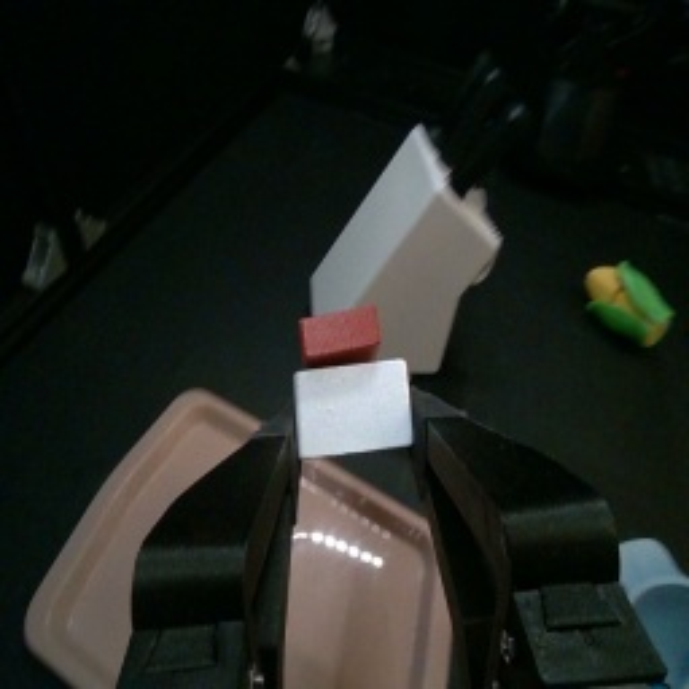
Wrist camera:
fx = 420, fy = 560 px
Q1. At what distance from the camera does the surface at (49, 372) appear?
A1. ~31.6 cm.

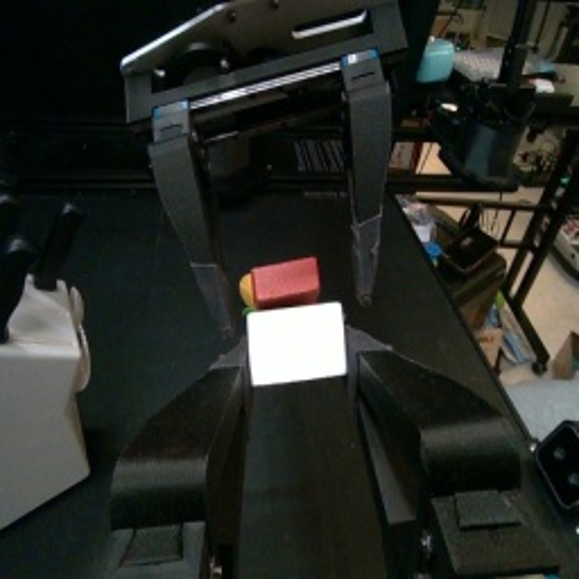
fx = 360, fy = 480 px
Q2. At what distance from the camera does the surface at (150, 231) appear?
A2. ~45.2 cm.

